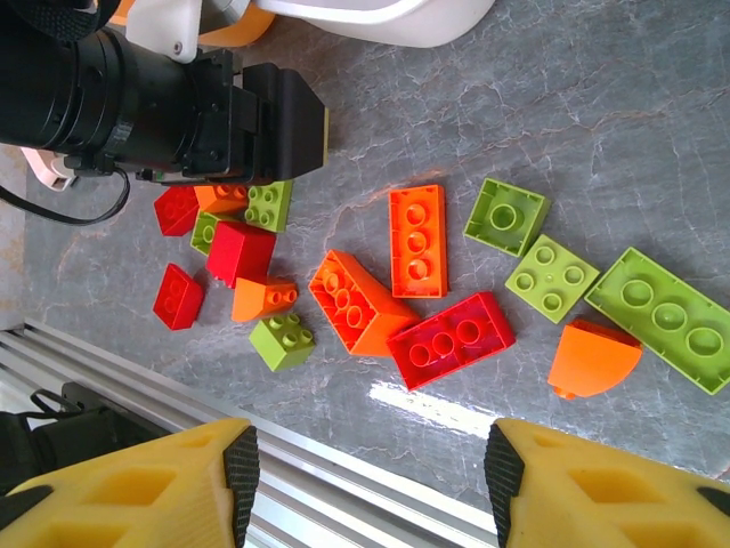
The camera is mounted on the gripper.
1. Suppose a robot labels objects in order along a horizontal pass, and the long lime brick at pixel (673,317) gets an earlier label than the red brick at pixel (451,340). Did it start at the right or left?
right
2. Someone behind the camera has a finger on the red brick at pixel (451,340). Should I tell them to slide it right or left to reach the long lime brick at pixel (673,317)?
right
